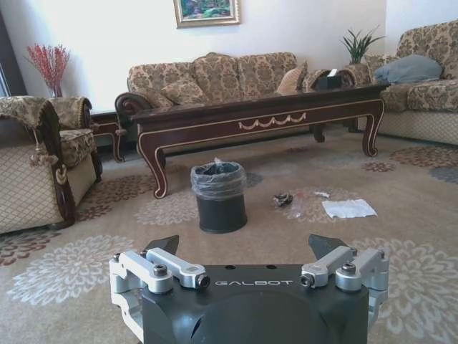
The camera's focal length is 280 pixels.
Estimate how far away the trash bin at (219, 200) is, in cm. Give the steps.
Physical span ≈ 33.1 cm
Edge pixels: (218, 160), (220, 233)
Apparent span = √((220 - 218)² + (233 - 160)²) = 73 px
Depth = focal length × physical span / apparent span = 280 × 33.1 / 73 = 127.0 cm
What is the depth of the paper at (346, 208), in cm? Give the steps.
Physical span ≈ 20.7 cm
Edge pixels: (324, 210), (371, 207)
Apparent span = √((371 - 324)² + (210 - 207)²) = 47 px
Depth = focal length × physical span / apparent span = 280 × 20.7 / 47 = 123.3 cm
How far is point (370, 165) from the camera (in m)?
1.878
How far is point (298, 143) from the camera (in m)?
2.774
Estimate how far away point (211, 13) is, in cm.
343.3
